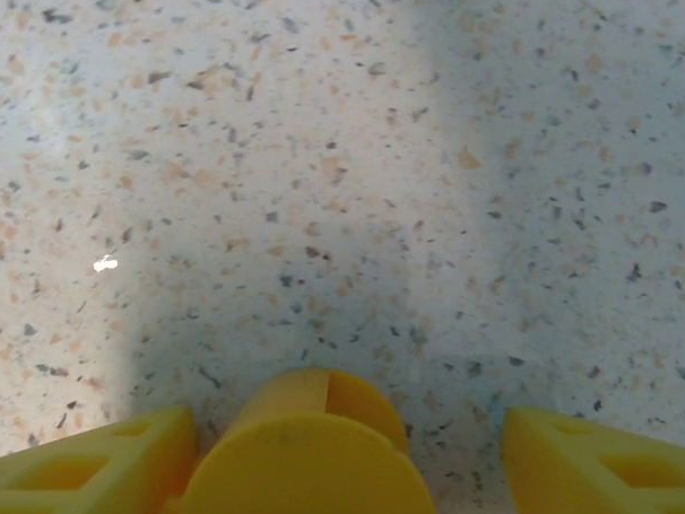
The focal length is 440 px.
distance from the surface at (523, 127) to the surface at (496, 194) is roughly 1.6 cm
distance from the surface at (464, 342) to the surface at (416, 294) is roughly 1.5 cm
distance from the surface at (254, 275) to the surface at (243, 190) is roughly 1.9 cm
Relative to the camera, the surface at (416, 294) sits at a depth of 9.6 cm.
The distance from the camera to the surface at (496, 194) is 9.6 cm.
